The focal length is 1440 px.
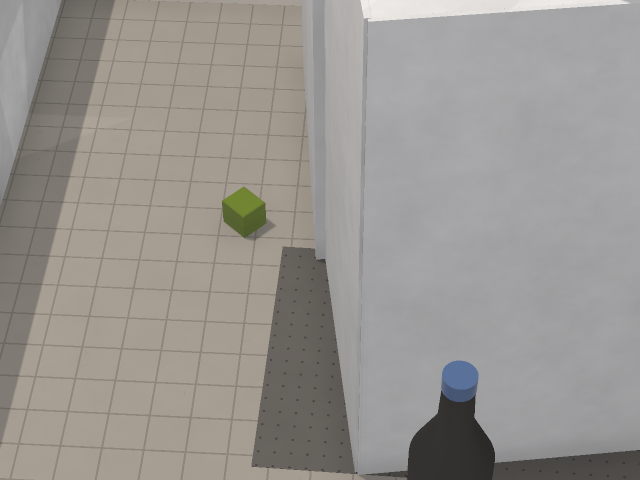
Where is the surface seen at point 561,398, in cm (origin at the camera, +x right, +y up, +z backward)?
(23.6, -15.5, -140.8)

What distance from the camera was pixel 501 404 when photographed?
4.612 ft

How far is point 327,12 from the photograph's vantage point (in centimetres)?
136.2

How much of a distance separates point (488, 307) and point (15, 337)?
0.58m

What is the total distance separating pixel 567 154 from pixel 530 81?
9.0 centimetres

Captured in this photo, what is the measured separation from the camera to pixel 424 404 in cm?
139.3

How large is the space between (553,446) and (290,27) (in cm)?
75.3

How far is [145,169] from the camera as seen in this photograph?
1775mm

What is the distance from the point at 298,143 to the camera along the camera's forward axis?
5.920 feet

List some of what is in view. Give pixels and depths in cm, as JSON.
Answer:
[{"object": "block", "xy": [244, 212], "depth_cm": 167.2}]

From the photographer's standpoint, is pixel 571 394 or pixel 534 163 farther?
pixel 571 394

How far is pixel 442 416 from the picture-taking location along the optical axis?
1210 millimetres

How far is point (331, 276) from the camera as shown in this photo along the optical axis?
5.222 ft

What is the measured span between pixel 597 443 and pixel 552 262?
29.9 cm

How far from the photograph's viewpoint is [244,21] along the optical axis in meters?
1.97

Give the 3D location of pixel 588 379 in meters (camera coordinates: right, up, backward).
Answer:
(0.259, -0.135, -1.390)

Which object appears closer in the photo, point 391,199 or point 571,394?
point 391,199

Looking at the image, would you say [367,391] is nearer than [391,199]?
No
